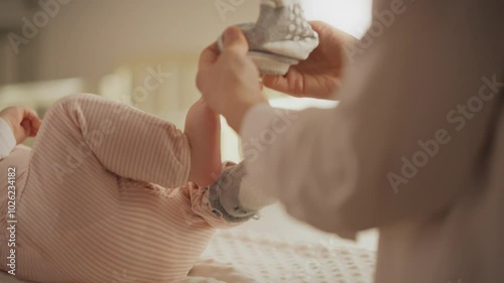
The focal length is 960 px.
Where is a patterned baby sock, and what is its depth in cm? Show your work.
Location: (236, 196)
Edge pixels: (214, 183), (258, 210)
Span in the image = √((258 - 214)² + (210 - 183)²) = 52 px
Physical span ≈ 5.5 cm
Depth = focal length × physical span / span in the image = 960 × 5.5 / 52 = 101.5 cm
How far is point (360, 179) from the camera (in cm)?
73.6
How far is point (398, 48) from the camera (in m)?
0.725
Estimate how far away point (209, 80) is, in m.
0.851
